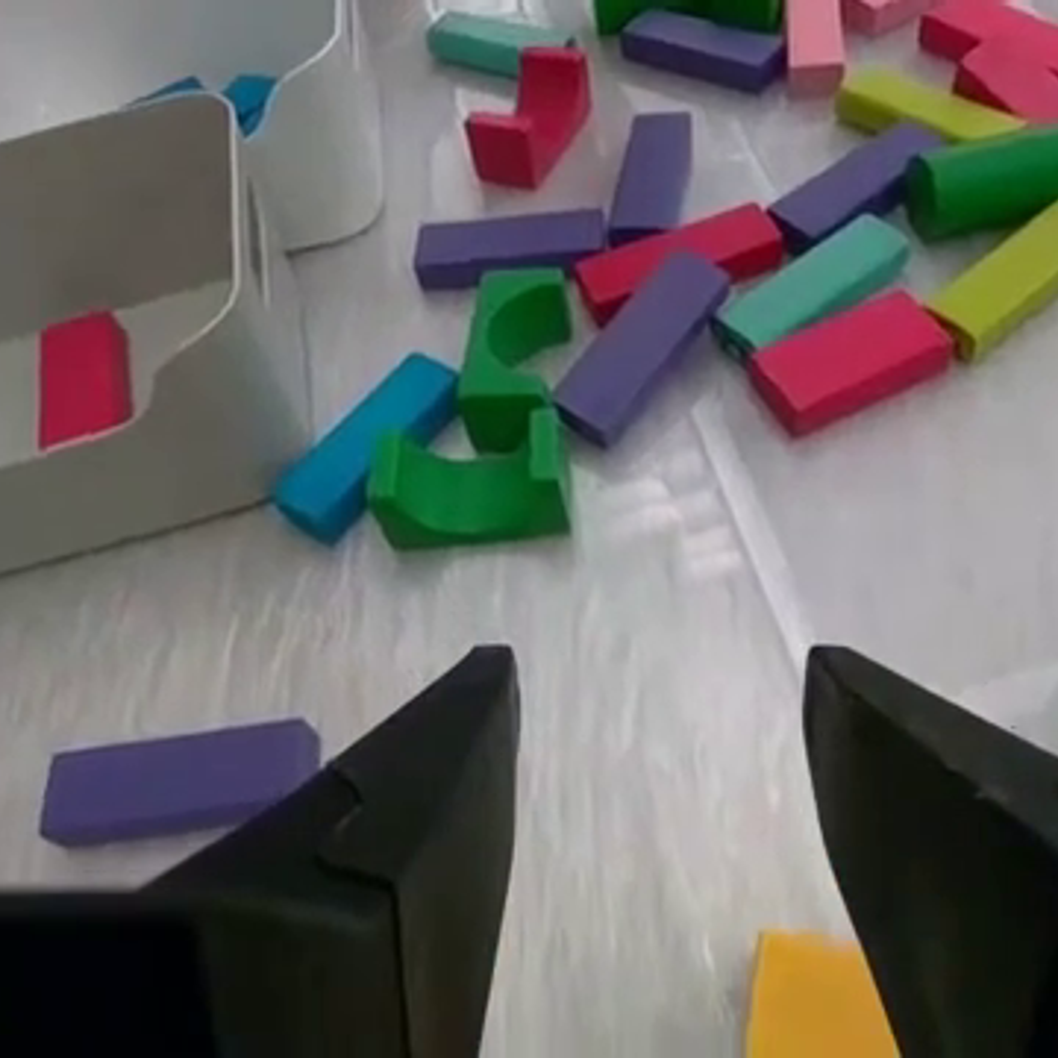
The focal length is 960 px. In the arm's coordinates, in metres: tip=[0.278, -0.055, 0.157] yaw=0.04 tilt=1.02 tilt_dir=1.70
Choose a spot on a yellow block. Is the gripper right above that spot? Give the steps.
Yellow block: pixel (821, 994)
Spot straight below the gripper: (696, 995)
Error right in the picture ≈ 0.028 m
Error up in the picture ≈ -0.004 m
Picture right, in the arm's axes = (cos(yaw), sin(yaw)) = (cos(0.04), sin(0.04)) = (0.999, 0.040)
Picture up, in the arm's axes = (-sin(yaw), cos(yaw)) = (-0.040, 0.999)
Move = error right · picture right + error up · picture up = 0.028 · (0.999, 0.040) + (-0.004) · (-0.040, 0.999) = (0.028, -0.003) m
Goal = tip + move = (0.278, -0.055) + (0.028, -0.003) = (0.306, -0.058) m
Length of the move = √(0.028² + (-0.003)²) = 0.028 m
Lined up (within 0.02 m)? 0.028 ≥ 0.02, so no
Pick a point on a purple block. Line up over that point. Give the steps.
Purple block: pixel (177, 786)
Spot straight below the gripper: (696, 995)
Error right in the picture ≈ -0.139 m
Error up in the picture ≈ 0.054 m
Picture right, in the arm's axes = (cos(yaw), sin(yaw)) = (cos(0.04), sin(0.04)) = (0.999, 0.040)
Picture up, in the arm's axes = (-sin(yaw), cos(yaw)) = (-0.040, 0.999)
Move = error right · picture right + error up · picture up = -0.139 · (0.999, 0.040) + 0.054 · (-0.040, 0.999) = (-0.141, 0.048) m
Goal = tip + move = (0.278, -0.055) + (-0.141, 0.048) = (0.137, -0.007) m
Length of the move = √((-0.141)² + 0.048²) = 0.149 m
Lined up already (within 0.02 m)? 0.149 ≥ 0.02, so no
